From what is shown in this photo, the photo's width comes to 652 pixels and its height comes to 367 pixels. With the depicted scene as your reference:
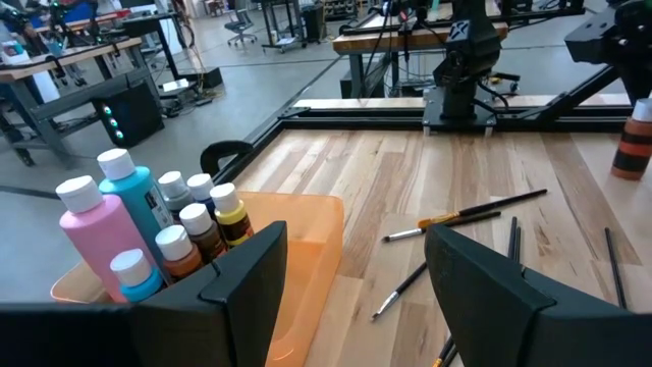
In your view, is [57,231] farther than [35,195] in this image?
No

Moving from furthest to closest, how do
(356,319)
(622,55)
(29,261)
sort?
(29,261) > (622,55) > (356,319)

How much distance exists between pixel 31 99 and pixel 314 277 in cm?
345.1

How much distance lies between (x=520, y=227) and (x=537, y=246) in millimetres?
31

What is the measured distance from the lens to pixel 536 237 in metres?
0.371

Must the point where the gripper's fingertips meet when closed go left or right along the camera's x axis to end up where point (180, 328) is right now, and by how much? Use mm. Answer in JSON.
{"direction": "left", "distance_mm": 31}

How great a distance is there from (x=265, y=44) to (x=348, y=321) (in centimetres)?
590.2

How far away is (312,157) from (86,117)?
3461mm

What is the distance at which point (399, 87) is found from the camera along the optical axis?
2571 mm

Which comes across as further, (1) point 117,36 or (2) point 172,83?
(2) point 172,83

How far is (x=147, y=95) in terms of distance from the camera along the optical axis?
3.194 meters

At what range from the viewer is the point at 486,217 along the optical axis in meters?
0.407

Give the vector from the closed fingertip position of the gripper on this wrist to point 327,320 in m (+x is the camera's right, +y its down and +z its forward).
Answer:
(-0.011, 0.112, 0.211)

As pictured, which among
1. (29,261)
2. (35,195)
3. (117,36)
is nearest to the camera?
(29,261)

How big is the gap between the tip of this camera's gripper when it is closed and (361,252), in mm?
290

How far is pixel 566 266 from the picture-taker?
0.332 meters

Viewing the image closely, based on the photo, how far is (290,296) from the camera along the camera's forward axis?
352 mm

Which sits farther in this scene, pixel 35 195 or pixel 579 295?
pixel 35 195

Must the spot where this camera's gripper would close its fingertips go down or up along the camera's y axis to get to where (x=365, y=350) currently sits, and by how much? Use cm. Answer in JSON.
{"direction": "down", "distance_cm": 12.6}

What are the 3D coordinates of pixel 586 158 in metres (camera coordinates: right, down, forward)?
(0.383, -0.041, 0.483)

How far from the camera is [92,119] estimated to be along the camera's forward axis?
309.6 cm

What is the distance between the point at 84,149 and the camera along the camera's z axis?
10.392ft

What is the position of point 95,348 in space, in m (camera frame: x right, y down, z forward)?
(-0.025, 0.018, 0.036)

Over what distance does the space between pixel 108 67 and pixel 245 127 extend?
5.814 feet

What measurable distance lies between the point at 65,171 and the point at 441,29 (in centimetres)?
311.4

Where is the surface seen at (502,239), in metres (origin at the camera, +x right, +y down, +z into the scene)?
(0.201, 0.061, 0.377)

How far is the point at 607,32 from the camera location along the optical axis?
341 millimetres
